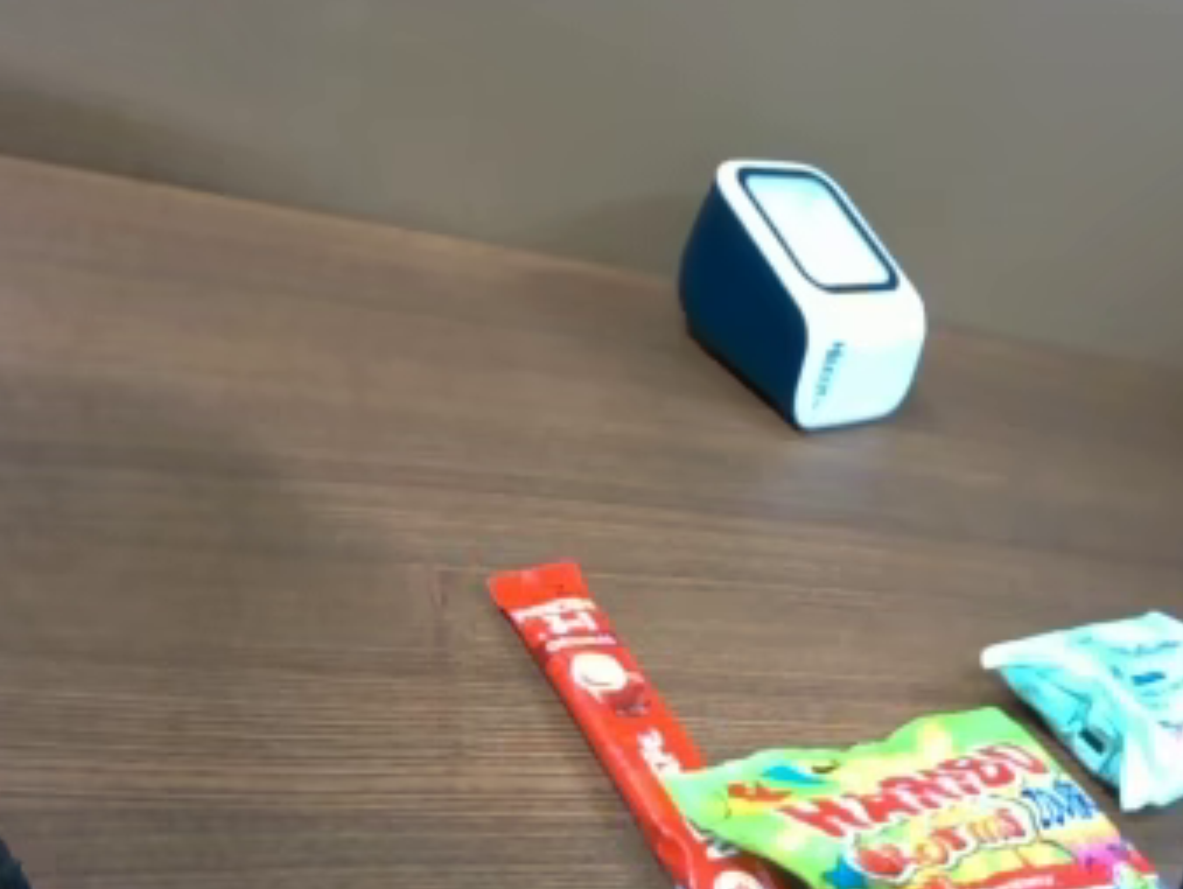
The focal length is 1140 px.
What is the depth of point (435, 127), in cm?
58.0
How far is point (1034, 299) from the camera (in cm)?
72.4
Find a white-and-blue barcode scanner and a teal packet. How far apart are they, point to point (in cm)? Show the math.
White-and-blue barcode scanner: pixel (799, 299), depth ≈ 51.9 cm
Teal packet: pixel (1149, 698), depth ≈ 39.4 cm
Offset in the image plane ≈ 19.0 cm
Depth offset = 51.9 - 39.4 = 12.5 cm
Total distance = √(offset in the image plane² + depth offset²) = √(19.0² + 12.5²) = 22.7 cm
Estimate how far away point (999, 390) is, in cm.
66.4
